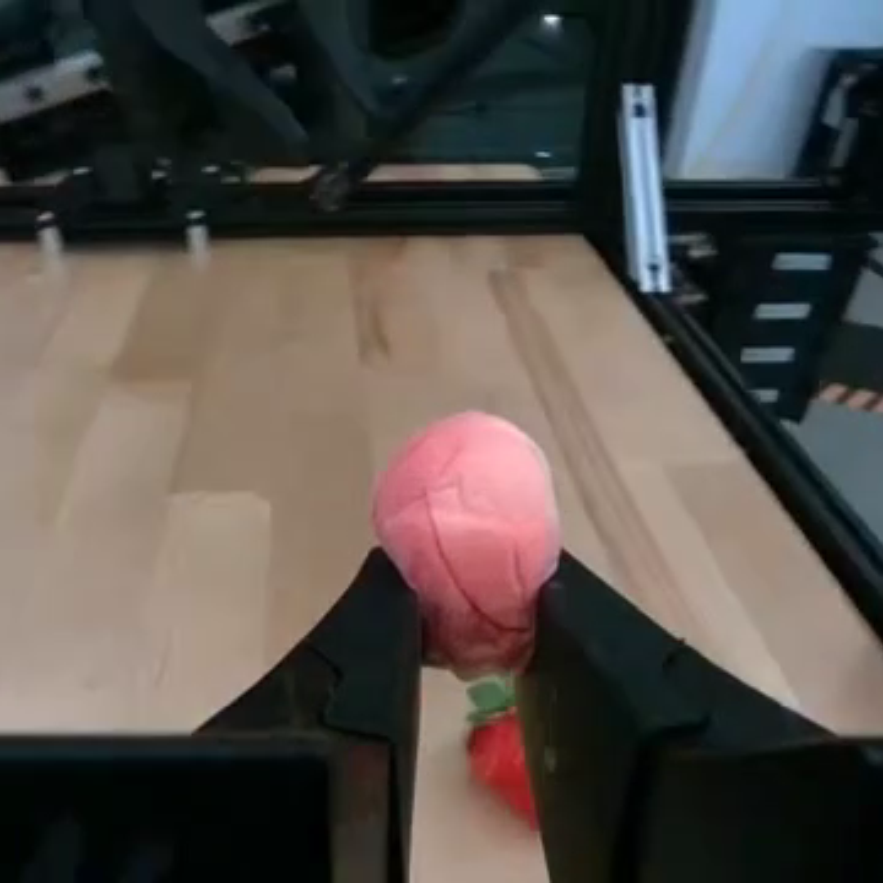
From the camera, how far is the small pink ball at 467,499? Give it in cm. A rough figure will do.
Estimated at 9 cm.
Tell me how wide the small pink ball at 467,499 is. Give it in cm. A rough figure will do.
Best guess: 2 cm.
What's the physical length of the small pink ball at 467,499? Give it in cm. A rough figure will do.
It's about 3 cm long.
